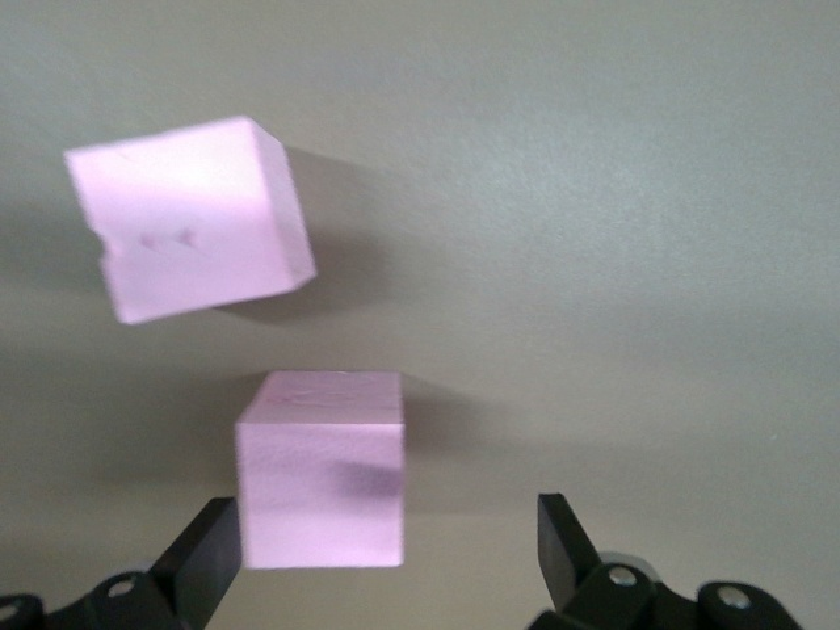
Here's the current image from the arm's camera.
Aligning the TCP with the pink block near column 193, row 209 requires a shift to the left.
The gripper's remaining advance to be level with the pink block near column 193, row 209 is 0.021 meters.
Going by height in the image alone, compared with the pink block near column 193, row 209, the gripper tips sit lower.
